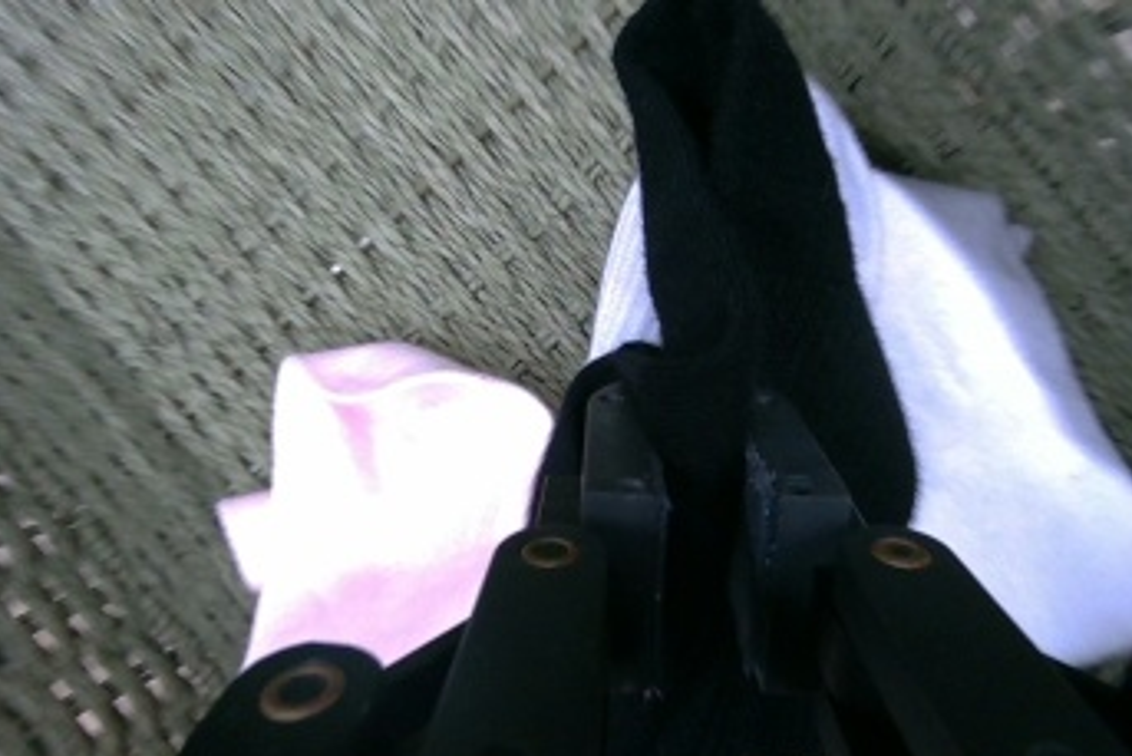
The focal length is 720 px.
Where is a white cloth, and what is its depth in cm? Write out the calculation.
Pixel: (1031, 496)
Opposite edges: (829, 101), (1109, 655)
Size in the image = sqrt((1109 - 829)^2 + (655 - 101)^2) = 621 px
True size: about 12.6 cm
Depth = focal length * true size / size in the image = 720 * 12.6 / 621 = 14.6 cm
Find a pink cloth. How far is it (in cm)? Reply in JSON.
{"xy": [407, 437], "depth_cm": 16.7}
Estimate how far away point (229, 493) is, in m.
0.20
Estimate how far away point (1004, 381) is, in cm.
14.7
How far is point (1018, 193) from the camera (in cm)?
16.3
